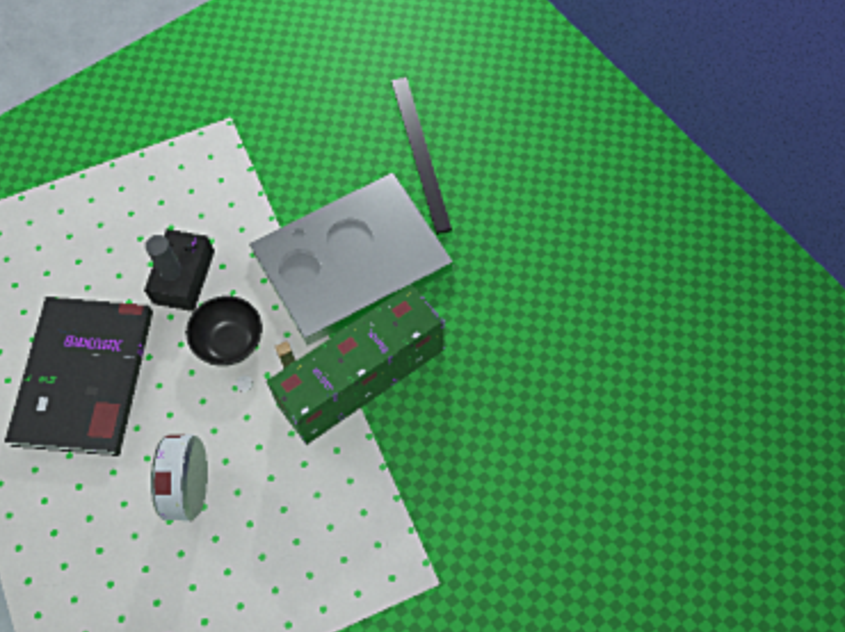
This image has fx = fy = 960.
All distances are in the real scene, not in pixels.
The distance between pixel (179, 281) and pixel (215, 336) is 71 mm.
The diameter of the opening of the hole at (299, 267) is 48 mm.
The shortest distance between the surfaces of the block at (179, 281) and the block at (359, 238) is 43 mm.
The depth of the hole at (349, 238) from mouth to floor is 6 mm.
